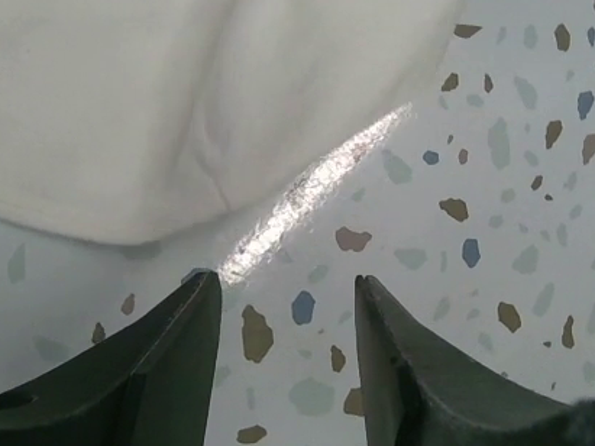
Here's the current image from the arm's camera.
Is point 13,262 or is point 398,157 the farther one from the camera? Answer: point 398,157
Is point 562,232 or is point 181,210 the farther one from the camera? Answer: point 562,232
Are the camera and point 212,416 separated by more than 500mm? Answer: no
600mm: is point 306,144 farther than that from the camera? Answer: no
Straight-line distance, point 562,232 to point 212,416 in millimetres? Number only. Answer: 221
